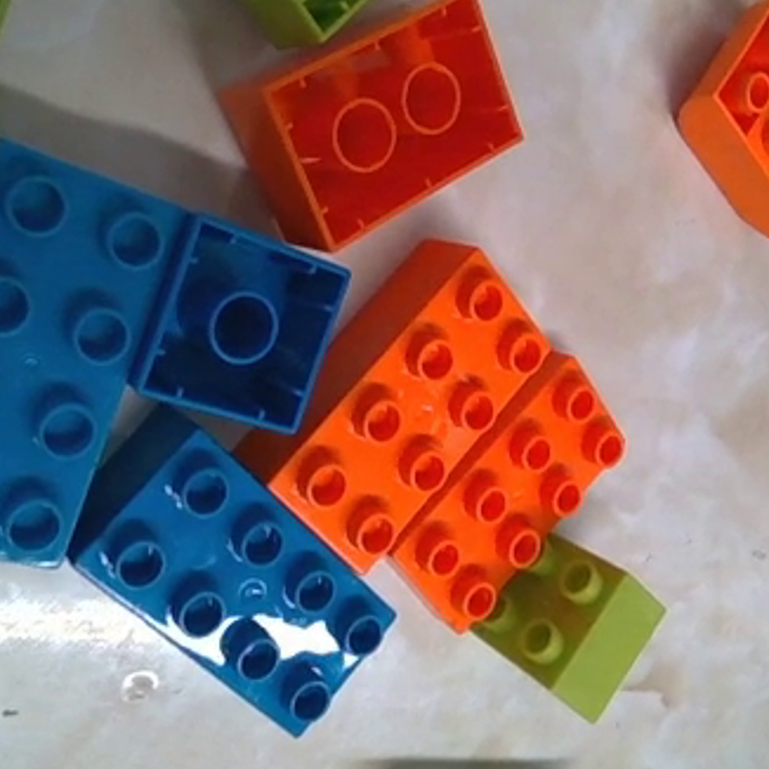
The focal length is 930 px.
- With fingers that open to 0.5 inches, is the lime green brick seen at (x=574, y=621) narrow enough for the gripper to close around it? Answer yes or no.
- No.
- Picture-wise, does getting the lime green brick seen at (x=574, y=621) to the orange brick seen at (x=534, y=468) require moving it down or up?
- Up.
